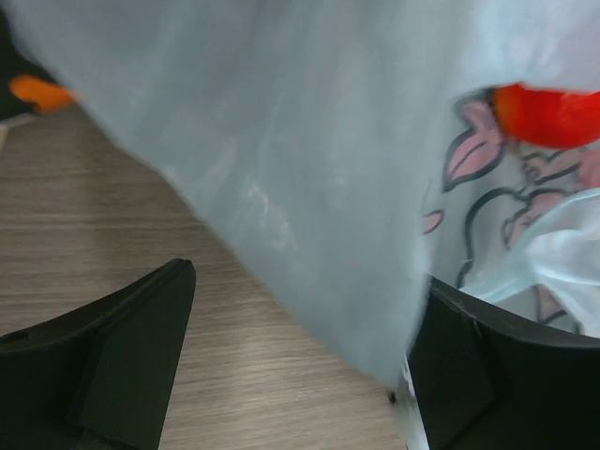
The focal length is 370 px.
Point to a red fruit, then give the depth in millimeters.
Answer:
[548,114], 220 millimeters

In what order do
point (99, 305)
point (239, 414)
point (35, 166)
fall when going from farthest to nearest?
point (239, 414) > point (35, 166) > point (99, 305)

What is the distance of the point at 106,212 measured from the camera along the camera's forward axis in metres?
0.21

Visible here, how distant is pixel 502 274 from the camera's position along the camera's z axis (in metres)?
0.25

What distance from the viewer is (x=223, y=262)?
222mm

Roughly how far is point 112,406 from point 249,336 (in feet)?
0.47

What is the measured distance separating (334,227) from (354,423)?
12.9cm

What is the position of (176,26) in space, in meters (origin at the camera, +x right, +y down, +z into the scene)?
(-0.069, -0.112, 0.203)

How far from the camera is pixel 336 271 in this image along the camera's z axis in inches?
9.22

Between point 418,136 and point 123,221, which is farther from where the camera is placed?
point 418,136

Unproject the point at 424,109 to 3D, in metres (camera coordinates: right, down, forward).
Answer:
(0.081, -0.077, 0.240)

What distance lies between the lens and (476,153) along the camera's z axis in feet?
0.80

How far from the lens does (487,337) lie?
0.08 metres

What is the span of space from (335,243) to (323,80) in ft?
0.34

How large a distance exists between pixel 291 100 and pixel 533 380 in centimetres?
19.8

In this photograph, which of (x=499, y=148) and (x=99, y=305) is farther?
(x=499, y=148)

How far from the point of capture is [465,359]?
0.09 metres

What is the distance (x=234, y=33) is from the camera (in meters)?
0.21
